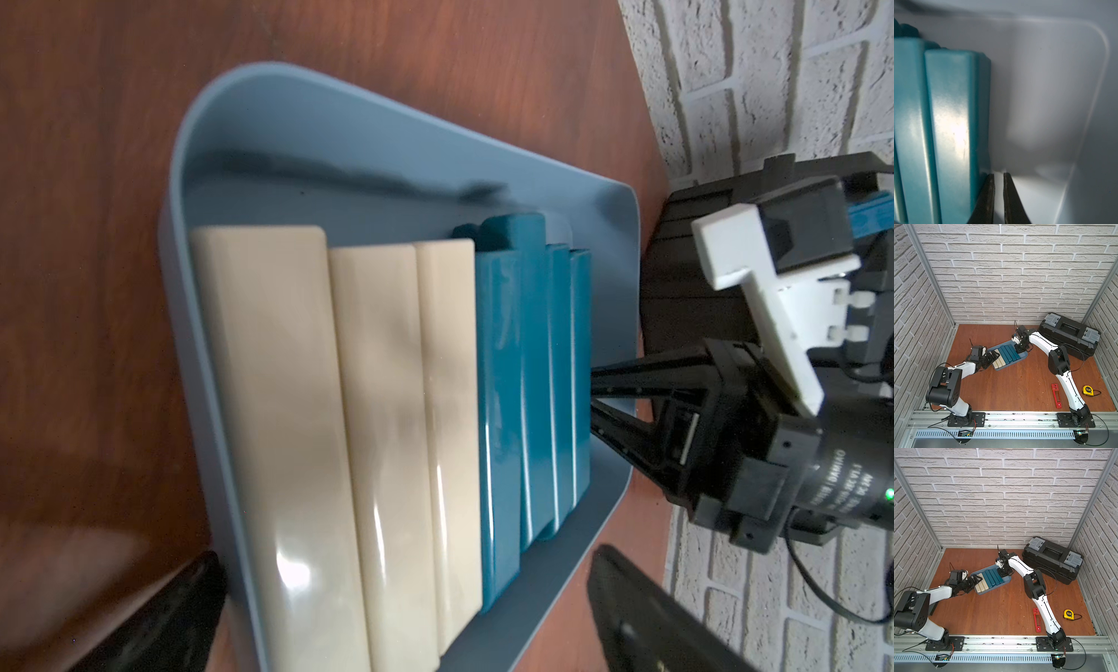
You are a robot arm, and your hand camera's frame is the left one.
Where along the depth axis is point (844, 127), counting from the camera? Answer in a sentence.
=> The camera is 18 inches from point (844, 127).
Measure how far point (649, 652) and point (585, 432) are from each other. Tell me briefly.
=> ~6 inches
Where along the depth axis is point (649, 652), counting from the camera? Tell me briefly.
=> Maybe 3 inches.
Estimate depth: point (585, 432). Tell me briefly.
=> Around 9 inches.
